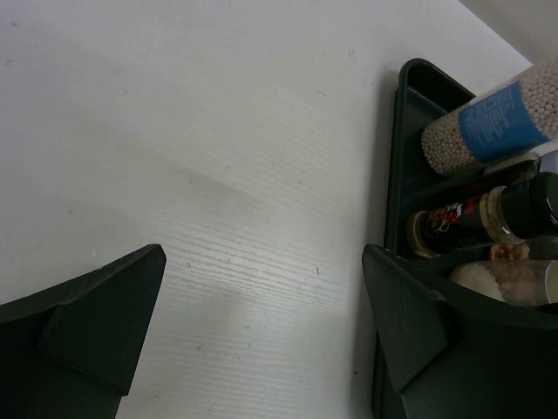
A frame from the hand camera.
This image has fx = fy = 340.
Q1. Need the closer of point (470, 178) and point (166, 349) to the camera.
A1. point (166, 349)

Q2. From the viewpoint of this shot, is point (32, 382) under 50 mm away? (yes/no)
A2. no

Q3. What's the distance from my viewpoint to point (321, 360)?
A3. 221 mm

Q4. What distance separates point (535, 292) from the camera?
A4. 236 mm

Q5. please estimate depth for point (343, 184)
A5. 270 mm

Q6. Estimate the camera's range to point (470, 348).
A6. 67 mm

